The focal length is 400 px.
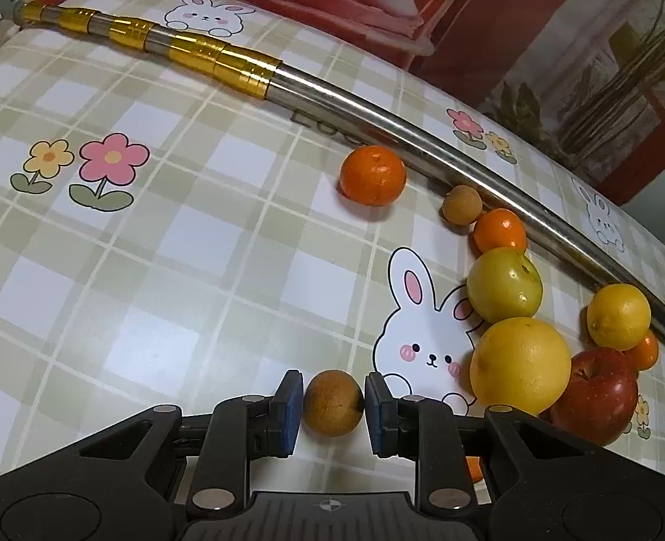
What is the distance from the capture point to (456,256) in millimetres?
255

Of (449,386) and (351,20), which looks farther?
(351,20)

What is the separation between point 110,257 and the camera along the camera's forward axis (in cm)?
17.1

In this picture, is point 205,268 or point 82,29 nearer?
point 205,268

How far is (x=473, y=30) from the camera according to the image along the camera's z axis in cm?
46.8

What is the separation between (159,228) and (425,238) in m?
0.160

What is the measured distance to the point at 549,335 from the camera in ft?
0.595

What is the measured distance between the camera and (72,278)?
0.158m

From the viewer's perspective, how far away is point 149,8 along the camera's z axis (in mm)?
276

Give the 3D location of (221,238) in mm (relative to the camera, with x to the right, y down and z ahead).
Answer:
(-57, -17, 198)

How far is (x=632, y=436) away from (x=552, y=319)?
0.460 feet

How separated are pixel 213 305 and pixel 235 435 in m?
0.106

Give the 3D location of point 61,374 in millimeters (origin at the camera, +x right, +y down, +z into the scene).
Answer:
(-116, 44, 138)

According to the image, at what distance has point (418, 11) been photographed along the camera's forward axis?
457 mm

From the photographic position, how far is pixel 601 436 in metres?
0.184

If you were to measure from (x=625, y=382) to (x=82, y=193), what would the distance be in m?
0.325

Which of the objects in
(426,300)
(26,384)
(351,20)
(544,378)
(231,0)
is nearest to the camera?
(26,384)

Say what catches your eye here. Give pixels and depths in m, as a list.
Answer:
- red apple [595,395]: 0.186 m
- lemon [618,316]: 0.243 m
- small brown round fruit [332,410]: 0.137 m
- big yellow citrus [520,365]: 0.174 m
- green-yellow fruit [504,284]: 0.209 m
